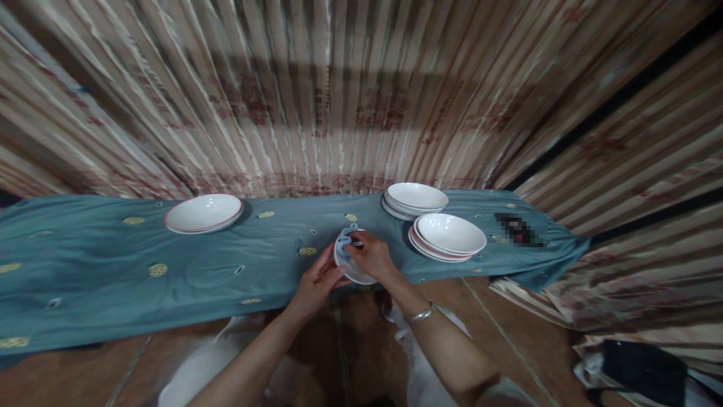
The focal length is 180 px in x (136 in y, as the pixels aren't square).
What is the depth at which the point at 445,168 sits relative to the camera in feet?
3.705

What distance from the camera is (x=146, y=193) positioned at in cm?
98.2

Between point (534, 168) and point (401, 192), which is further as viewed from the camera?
point (534, 168)

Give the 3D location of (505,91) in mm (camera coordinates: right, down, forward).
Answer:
(691, -714, 836)

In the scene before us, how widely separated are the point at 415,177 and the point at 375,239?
0.906 m

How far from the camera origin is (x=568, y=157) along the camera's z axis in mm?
846

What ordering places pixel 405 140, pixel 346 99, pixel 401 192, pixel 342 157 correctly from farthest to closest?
pixel 342 157 → pixel 405 140 → pixel 346 99 → pixel 401 192

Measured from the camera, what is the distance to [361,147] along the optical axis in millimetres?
966

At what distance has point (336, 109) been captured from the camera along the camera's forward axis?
2.599 ft

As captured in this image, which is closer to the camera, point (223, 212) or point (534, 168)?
point (223, 212)

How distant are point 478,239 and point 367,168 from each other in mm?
787

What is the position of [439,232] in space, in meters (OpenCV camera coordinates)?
(0.203, 0.079, 0.436)

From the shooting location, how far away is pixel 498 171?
108.5 cm

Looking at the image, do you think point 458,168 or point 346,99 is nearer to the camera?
point 346,99

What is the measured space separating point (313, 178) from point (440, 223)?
86.8 centimetres

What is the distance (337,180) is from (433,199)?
0.735m

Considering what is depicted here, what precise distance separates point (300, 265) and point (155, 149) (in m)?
1.006

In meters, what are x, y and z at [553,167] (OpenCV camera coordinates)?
(0.975, -0.265, 0.894)

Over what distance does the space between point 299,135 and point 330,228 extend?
0.684 meters

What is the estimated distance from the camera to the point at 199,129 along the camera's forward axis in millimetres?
771

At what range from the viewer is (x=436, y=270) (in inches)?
17.44

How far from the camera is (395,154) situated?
3.243 ft

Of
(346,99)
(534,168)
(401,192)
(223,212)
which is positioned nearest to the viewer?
(223,212)
